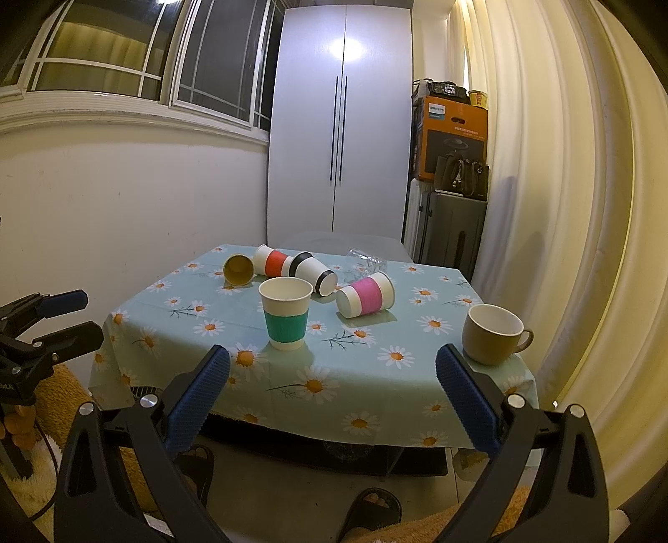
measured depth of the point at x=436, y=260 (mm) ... 1306
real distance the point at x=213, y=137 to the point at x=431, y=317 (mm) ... 1271
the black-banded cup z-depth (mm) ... 523
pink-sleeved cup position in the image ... x=366, y=295
